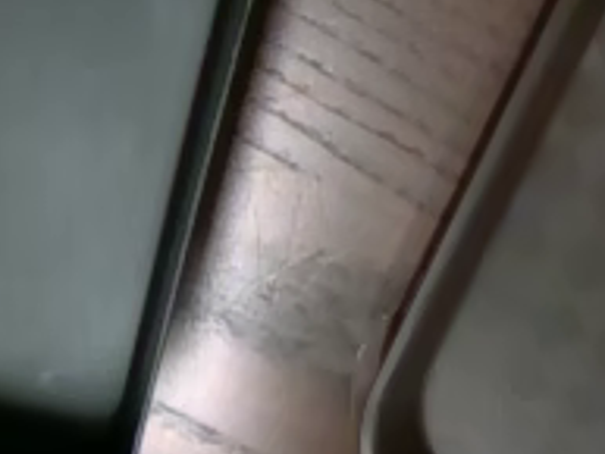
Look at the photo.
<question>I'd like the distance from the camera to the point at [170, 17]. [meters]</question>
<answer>Around 0.220 meters.</answer>
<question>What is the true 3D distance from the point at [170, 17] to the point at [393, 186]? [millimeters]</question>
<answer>They're about 59 millimeters apart.</answer>
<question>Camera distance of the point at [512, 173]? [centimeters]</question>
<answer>Roughly 22.4 centimeters.</answer>
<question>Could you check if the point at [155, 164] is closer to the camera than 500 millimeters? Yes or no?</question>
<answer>Yes</answer>
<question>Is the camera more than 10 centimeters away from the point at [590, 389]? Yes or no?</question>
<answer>Yes</answer>
